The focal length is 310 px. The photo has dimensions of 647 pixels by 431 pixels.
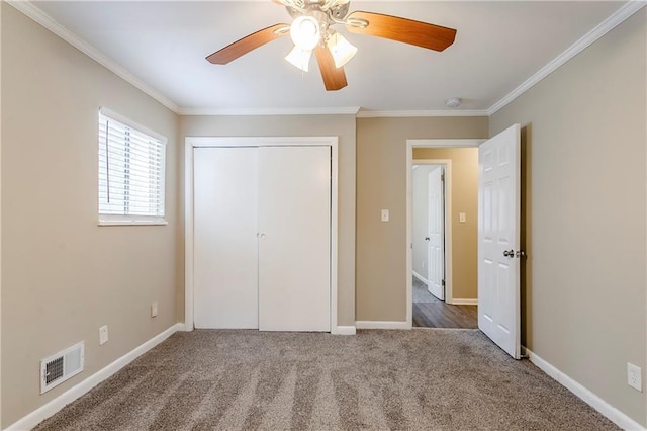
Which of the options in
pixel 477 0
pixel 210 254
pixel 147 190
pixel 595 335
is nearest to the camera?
pixel 477 0

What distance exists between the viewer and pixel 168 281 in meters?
3.00

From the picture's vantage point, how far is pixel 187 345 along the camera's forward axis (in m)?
2.76

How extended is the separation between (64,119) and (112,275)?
1.10 m

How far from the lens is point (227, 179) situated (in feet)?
10.5

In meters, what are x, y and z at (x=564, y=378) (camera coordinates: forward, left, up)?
(2.10, -1.65, -1.11)

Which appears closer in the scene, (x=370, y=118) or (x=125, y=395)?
(x=125, y=395)

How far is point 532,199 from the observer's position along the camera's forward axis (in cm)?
249

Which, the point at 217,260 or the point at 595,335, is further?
the point at 217,260

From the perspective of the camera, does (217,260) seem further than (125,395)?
Yes

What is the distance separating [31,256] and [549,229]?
131 inches

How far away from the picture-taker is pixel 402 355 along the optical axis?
8.44ft

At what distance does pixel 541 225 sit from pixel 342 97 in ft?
6.42

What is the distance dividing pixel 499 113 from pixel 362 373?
2.69m

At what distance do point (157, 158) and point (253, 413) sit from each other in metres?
2.31

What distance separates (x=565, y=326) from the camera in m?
2.11

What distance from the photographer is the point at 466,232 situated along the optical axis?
4320 mm

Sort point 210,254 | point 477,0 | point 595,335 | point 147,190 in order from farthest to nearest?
point 210,254 → point 147,190 → point 595,335 → point 477,0

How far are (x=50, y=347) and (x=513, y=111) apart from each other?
3812mm

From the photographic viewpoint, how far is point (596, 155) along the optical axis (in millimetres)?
1867

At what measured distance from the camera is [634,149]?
163cm

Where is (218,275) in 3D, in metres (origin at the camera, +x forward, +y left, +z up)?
(3.19, 1.09, -0.62)

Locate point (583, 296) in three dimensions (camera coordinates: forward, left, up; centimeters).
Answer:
(196, -166, -52)
